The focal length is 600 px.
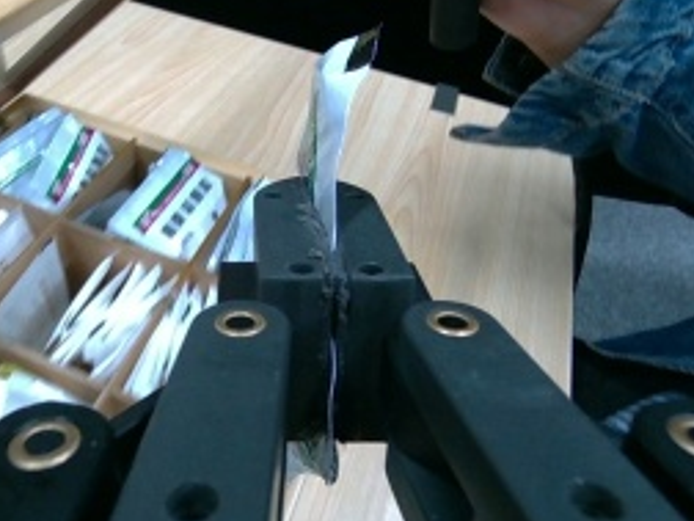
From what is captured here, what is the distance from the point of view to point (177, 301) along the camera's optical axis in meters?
0.248

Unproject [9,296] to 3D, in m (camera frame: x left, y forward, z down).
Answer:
(0.142, 0.235, 0.015)

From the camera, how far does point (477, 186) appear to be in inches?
18.86

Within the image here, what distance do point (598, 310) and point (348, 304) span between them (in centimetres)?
137.8

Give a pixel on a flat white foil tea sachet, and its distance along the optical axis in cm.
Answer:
(331, 122), 10.8 cm

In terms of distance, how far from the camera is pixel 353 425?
9.1cm

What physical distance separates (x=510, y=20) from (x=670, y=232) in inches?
57.35

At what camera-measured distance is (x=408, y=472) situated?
0.269ft

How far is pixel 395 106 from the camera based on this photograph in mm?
539

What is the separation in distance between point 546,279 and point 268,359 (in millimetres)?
378

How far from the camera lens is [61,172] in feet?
0.945

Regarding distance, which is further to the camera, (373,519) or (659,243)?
(659,243)

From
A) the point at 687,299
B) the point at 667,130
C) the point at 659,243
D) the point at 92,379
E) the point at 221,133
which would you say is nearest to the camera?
the point at 92,379

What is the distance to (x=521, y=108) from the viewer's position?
343 mm

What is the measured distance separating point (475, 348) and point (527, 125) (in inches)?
11.79

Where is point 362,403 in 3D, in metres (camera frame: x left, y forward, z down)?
(-0.002, 0.090, 0.021)

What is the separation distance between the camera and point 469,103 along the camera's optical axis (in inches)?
22.38

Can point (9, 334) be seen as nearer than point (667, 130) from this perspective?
Yes
